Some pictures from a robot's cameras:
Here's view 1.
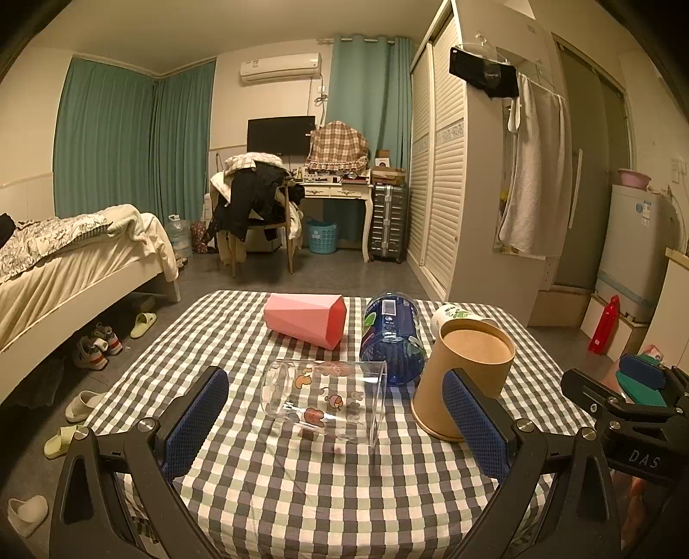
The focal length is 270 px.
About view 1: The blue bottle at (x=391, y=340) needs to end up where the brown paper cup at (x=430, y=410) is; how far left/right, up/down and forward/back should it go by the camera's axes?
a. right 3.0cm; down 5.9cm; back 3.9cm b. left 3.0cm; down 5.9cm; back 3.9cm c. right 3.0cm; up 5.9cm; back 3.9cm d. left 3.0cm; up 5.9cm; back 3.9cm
a
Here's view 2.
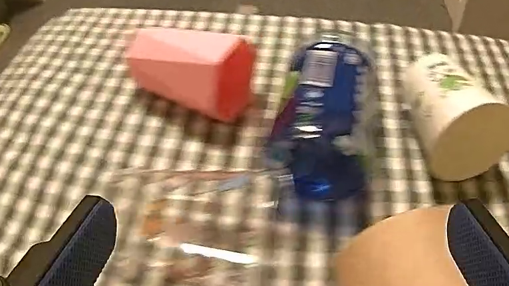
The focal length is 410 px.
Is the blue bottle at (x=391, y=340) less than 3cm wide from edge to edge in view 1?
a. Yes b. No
b
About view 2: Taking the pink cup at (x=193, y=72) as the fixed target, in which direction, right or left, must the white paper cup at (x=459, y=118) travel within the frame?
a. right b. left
b
